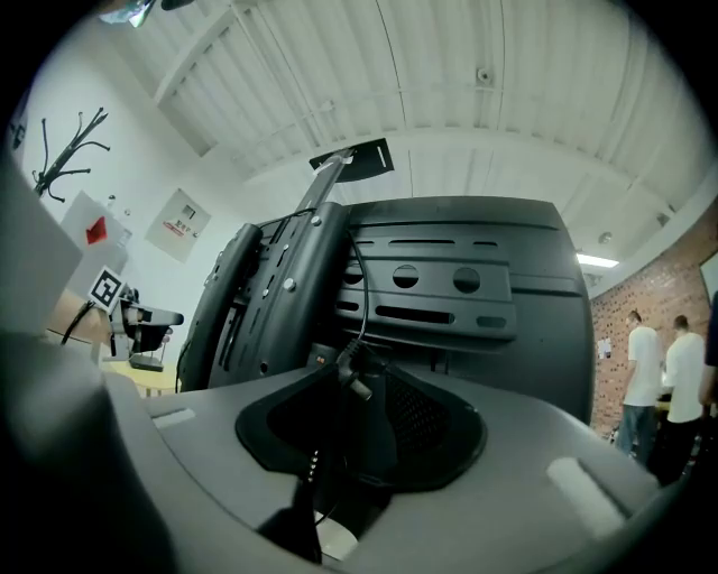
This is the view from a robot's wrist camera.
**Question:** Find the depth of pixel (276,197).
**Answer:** 210 centimetres

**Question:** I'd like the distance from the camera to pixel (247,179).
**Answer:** 169 centimetres

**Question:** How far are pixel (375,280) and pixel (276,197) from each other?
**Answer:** 255 centimetres

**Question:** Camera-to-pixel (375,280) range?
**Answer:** 20 centimetres

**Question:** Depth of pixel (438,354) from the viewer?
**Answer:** 21 centimetres

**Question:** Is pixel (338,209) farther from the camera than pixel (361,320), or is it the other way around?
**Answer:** Pixel (338,209)

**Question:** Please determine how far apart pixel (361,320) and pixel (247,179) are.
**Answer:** 245 centimetres

